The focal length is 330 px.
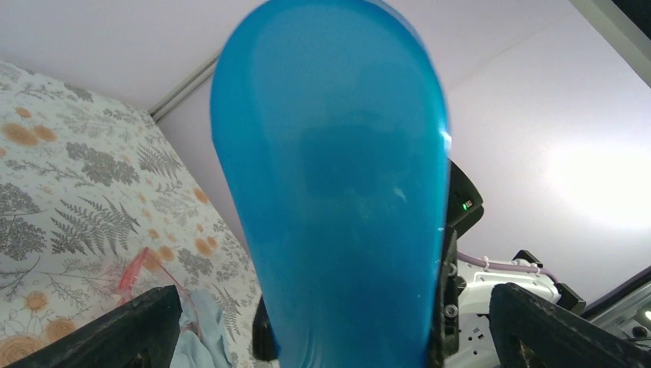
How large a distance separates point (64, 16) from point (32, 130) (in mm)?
198

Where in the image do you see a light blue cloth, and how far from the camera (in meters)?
(205, 328), 0.503 meters

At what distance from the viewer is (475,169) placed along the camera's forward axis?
30.34 inches

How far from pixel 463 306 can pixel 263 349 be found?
0.977ft

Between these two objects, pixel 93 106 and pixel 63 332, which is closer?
pixel 63 332

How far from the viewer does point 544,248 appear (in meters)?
0.75

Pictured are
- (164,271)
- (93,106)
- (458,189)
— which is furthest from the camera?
(93,106)

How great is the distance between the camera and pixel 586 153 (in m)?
0.74

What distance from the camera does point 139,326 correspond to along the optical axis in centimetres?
7.6

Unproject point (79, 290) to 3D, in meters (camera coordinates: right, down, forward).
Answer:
(-0.281, 0.122, 0.374)

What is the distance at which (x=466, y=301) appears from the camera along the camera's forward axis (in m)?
0.35

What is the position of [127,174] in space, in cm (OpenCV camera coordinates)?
(-35.9, -1.6, 59.3)

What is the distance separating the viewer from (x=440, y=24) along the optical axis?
782 millimetres

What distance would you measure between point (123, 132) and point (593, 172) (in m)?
1.02

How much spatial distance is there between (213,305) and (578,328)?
573 mm

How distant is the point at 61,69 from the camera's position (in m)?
0.60

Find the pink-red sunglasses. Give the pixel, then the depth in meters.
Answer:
[132, 270], 0.457 meters

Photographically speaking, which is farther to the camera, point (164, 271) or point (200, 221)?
point (200, 221)

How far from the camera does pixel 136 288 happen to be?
442 millimetres
